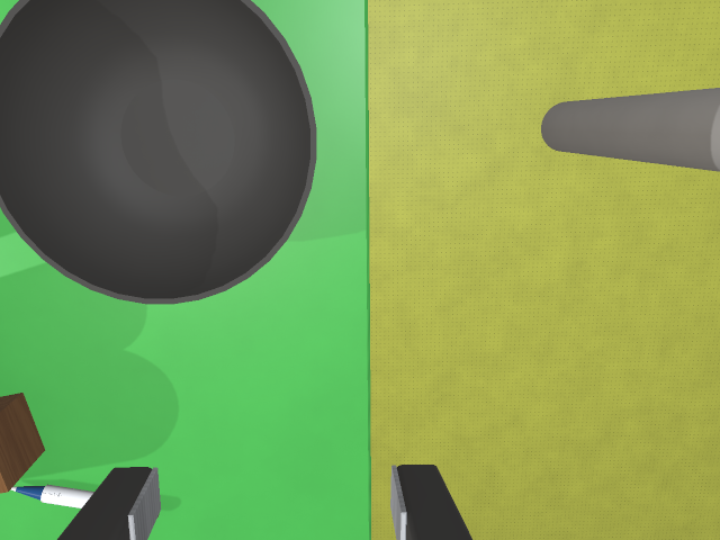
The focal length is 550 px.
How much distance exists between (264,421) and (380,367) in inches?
31.76

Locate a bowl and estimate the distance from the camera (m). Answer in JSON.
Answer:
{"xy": [146, 141], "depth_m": 0.311}

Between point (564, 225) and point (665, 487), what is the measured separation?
654 millimetres

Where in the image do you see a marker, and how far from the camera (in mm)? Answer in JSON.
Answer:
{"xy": [56, 495], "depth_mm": 361}

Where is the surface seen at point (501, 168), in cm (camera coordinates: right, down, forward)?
(26.6, -19.3, 106.2)

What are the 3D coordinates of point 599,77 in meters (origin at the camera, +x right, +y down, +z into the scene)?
(0.433, -0.350, 1.028)

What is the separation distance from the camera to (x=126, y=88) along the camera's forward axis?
302mm

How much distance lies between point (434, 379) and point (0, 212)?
96.4cm

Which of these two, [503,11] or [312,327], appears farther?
[503,11]

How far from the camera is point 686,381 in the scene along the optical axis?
1195mm

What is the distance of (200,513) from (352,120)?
28.5 centimetres

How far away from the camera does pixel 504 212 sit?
3.558 ft

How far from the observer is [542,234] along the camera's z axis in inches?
43.29

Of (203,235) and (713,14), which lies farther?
(713,14)

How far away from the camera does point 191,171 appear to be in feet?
1.04

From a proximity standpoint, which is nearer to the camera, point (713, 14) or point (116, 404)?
point (116, 404)

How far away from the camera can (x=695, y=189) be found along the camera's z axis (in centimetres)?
109.0

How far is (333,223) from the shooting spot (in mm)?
333

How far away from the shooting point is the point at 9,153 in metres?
0.27
